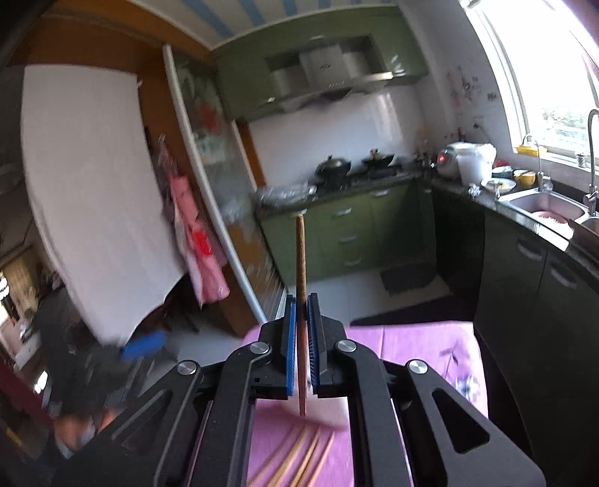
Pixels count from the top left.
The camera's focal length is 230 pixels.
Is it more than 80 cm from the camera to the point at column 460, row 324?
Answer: No.
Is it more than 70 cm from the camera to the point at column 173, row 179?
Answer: Yes.
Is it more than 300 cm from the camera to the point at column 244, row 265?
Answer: No.
